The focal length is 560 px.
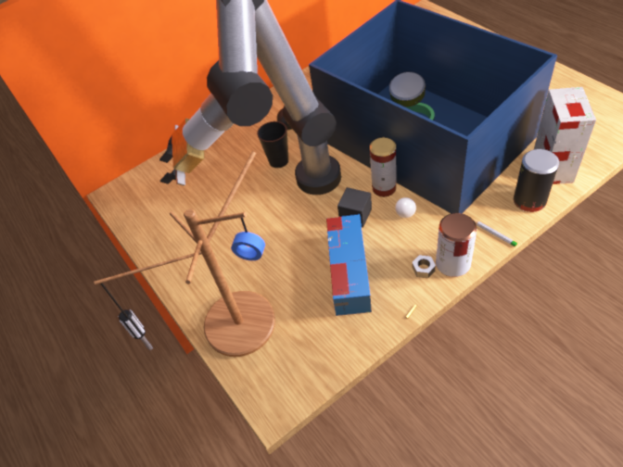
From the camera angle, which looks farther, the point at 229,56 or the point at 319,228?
the point at 319,228

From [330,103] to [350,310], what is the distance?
1.551ft

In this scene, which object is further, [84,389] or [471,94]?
[84,389]

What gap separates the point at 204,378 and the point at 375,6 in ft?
4.397

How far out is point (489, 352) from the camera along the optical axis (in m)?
1.909

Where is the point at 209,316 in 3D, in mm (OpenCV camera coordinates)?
(-200, 162, 1090)

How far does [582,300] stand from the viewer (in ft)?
6.513

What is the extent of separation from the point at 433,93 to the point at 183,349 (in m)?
1.274

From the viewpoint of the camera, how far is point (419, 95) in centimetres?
134.4

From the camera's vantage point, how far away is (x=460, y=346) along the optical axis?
193.6 centimetres

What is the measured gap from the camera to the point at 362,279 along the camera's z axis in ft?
3.418

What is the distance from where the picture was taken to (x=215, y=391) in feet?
6.368

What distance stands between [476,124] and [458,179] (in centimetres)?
30.4

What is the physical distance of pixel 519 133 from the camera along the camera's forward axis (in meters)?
1.195

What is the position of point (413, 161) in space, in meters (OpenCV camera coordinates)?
(0.210, -0.149, 1.166)

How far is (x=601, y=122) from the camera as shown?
4.254 ft

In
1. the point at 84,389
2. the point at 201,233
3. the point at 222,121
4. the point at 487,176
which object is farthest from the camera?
the point at 84,389

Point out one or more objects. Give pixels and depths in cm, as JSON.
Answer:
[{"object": "box", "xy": [565, 130], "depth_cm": 108.4}, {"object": "nut", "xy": [424, 261], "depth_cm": 111.2}, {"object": "can", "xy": [383, 167], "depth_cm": 116.2}]
